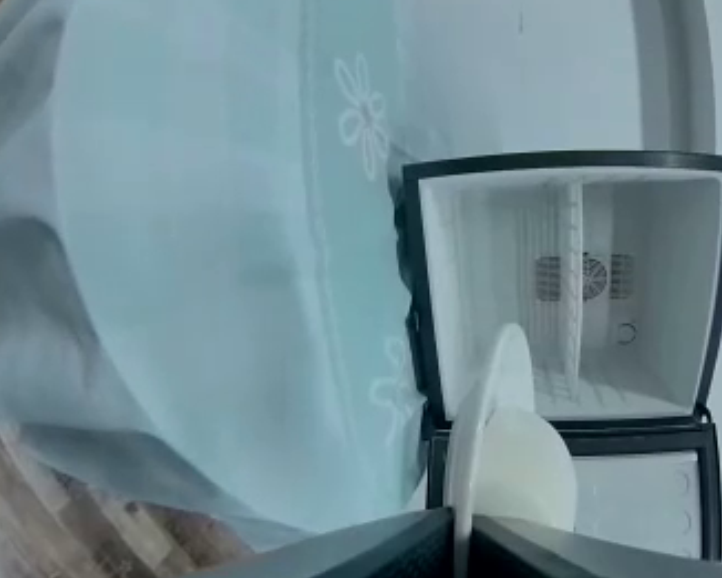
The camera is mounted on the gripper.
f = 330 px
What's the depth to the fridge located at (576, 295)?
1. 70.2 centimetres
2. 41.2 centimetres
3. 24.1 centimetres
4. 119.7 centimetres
2
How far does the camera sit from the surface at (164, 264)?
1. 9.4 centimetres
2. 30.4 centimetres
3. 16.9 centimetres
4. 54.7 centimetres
3
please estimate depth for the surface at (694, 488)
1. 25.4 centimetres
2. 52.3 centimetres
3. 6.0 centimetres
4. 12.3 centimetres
1
